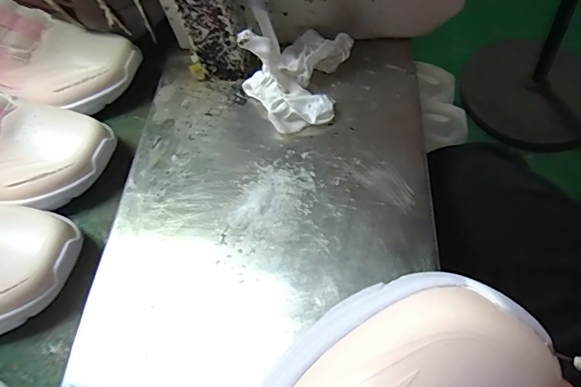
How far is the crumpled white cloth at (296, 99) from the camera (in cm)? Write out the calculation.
Endpoints: (236, 40), (353, 40)
Real size: about 9.7 cm
Apparent size = 353 - 236 = 117 px
Focal length: about 460 px
Depth = focal length * real size / apparent size = 460 * 9.7 / 117 = 38.1 cm
